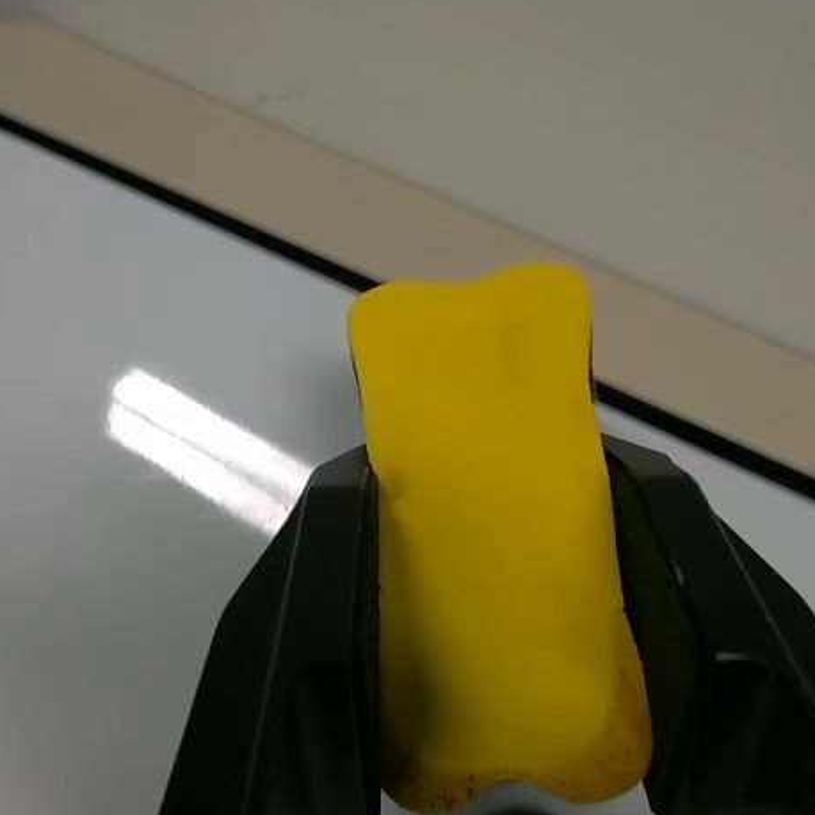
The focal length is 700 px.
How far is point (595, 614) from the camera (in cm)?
7.7
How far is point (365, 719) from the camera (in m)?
0.063
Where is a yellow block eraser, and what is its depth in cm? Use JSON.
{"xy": [495, 527], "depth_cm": 8.4}
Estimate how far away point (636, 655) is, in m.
0.075
